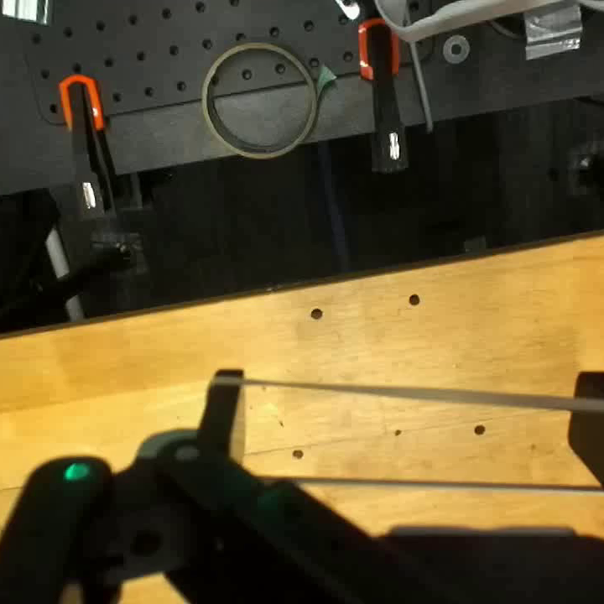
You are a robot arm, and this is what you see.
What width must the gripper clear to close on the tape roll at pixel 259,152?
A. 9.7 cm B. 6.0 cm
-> A.
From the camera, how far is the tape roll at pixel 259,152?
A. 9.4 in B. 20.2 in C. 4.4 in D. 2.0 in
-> B.
